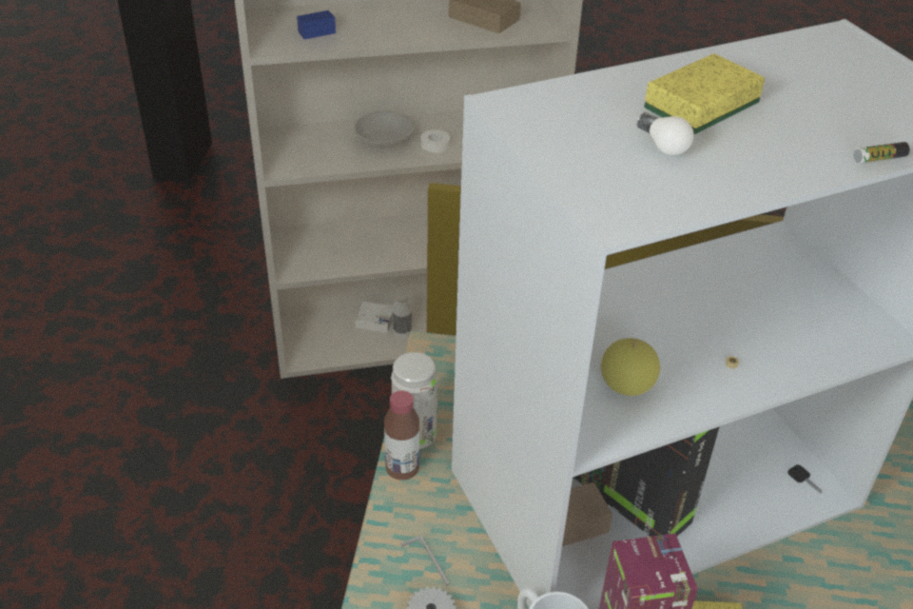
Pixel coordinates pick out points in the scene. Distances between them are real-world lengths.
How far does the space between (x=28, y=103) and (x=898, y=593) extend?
3183mm

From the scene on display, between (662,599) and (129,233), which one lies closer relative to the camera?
(662,599)

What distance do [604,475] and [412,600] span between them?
0.978 feet

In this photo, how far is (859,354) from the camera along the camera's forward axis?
117.5 cm

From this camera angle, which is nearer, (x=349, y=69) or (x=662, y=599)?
(x=662, y=599)

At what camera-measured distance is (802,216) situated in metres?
1.330

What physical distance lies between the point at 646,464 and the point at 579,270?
0.451 metres

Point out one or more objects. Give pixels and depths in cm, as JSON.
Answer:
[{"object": "hex key", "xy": [430, 555], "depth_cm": 129.4}, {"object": "battery", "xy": [882, 152], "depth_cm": 94.9}]

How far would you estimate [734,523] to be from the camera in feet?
4.398

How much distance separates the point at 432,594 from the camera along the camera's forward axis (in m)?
1.232

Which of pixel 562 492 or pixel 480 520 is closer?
pixel 562 492

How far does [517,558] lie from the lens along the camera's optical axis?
123.9 centimetres

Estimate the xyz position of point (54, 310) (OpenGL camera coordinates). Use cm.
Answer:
(-106.0, -1.6, -271.9)

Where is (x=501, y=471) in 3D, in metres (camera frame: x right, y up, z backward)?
(0.053, -0.197, -1.213)

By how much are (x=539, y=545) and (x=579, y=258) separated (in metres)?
0.414

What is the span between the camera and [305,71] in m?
2.267

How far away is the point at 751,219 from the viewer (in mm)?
1681

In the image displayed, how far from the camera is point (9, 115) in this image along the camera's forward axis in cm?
345.1
